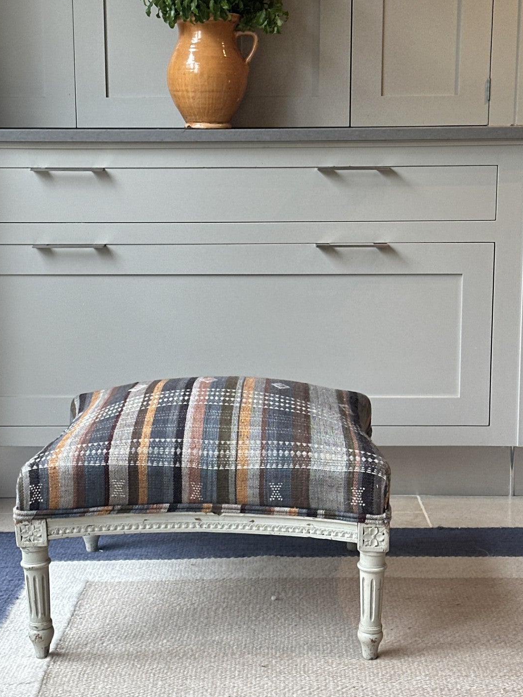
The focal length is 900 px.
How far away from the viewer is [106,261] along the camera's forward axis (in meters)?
2.38

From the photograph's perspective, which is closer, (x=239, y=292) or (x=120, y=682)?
(x=120, y=682)

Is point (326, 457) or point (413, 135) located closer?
point (326, 457)

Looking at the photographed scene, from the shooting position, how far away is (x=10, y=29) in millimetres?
2607

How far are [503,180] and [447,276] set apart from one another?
29 cm

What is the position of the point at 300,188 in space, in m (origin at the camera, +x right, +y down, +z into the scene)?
(0.10, -0.42, 2.36)

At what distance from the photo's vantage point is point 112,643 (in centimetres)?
175

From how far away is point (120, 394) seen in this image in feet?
6.18

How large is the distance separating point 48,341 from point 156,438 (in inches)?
34.2

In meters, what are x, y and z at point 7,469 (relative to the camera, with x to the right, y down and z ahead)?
(-0.72, 0.34, 2.54)

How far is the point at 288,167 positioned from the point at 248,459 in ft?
3.23

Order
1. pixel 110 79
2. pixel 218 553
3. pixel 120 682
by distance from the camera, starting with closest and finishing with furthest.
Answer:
1. pixel 120 682
2. pixel 218 553
3. pixel 110 79

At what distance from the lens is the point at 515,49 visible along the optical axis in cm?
264

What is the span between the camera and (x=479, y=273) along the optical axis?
2414 millimetres

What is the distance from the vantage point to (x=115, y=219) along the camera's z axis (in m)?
2.36

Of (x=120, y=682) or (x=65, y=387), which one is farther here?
(x=65, y=387)

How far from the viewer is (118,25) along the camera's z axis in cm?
263

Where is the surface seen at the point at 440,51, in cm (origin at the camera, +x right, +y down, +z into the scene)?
(52, -87, 265)

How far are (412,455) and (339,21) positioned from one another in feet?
4.19

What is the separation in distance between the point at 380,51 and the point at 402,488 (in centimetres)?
127

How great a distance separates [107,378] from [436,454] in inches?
37.2

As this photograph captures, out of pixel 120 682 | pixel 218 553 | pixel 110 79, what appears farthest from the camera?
pixel 110 79

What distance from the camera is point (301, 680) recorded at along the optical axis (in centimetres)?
162
